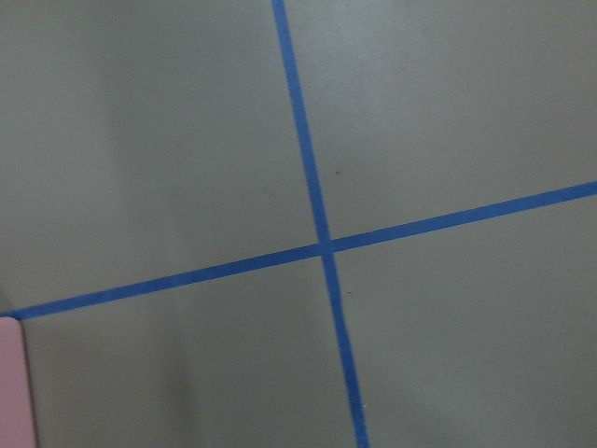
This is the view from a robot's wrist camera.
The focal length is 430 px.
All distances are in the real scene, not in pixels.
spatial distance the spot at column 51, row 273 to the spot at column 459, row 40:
0.39 m
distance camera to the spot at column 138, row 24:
0.37 m
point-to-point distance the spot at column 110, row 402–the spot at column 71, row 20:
0.33 m
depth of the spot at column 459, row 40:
0.34 m
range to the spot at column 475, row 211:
0.34 m
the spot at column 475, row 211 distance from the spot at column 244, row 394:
0.23 m
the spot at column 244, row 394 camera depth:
0.34 m
